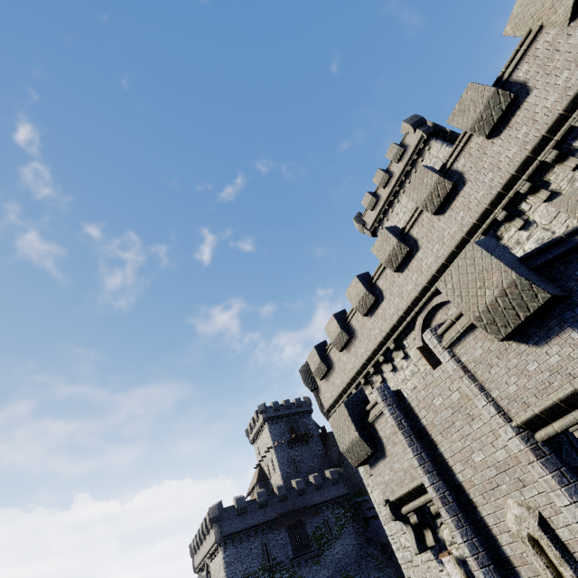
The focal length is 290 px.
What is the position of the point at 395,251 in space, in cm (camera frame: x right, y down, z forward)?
(488, -172, 1328)

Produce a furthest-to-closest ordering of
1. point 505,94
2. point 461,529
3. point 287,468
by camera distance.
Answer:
1. point 287,468
2. point 505,94
3. point 461,529

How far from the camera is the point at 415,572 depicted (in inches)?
495

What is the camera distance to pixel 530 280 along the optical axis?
5.60 meters

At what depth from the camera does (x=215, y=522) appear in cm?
3641

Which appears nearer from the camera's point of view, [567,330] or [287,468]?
[567,330]

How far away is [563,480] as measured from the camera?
5430 mm

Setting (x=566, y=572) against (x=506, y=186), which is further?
(x=506, y=186)

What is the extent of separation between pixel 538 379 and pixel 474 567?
474cm

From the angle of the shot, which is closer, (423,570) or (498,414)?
(498,414)

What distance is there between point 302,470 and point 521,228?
53.1 meters

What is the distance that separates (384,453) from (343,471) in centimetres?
4398

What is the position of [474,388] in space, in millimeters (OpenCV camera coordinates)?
(4397, 2365, 6848)

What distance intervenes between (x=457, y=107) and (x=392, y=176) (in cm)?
1852

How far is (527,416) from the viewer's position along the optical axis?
5918mm

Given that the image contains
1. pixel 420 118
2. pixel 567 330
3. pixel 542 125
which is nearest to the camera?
pixel 567 330

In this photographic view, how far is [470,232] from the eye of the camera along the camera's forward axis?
10711 mm

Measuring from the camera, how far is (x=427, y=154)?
1001 inches

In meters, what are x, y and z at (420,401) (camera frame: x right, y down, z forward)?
(3.99, 3.41, 8.77)

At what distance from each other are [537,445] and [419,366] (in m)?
7.06

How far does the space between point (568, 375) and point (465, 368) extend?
1.93 metres

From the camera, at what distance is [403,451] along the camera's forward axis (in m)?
8.71

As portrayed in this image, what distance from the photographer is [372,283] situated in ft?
49.3
